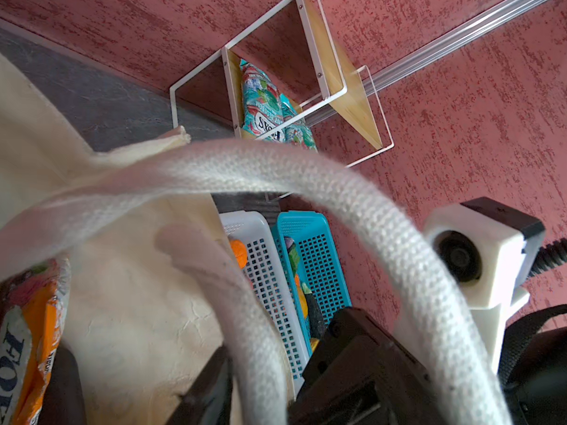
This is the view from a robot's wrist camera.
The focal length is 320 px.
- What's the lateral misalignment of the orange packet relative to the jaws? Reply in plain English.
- The TCP must translate sideways to align with the orange packet, by 16.1 centimetres left.
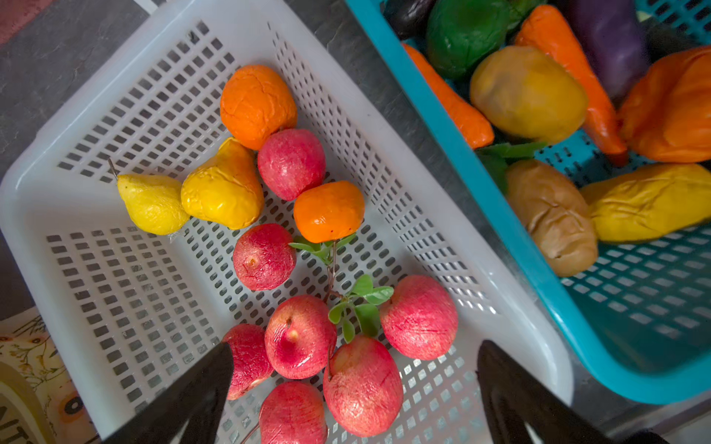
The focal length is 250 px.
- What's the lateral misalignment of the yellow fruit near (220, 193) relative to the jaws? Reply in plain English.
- The TCP must translate sideways to align with the yellow fruit near (220, 193), by 10.6 centimetres left.
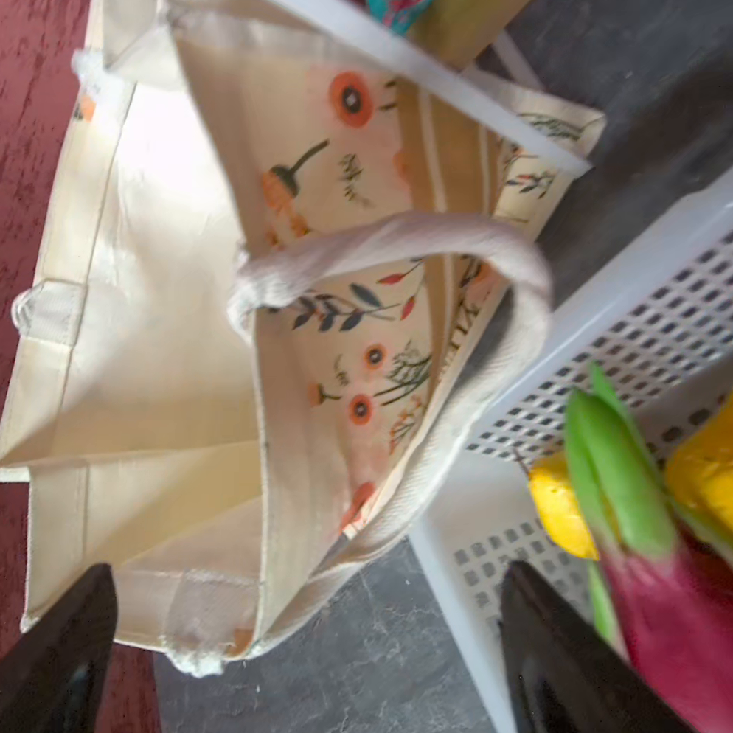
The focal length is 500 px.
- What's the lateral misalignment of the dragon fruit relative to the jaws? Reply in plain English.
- The TCP must translate sideways to align with the dragon fruit, by 15.6 centimetres right.
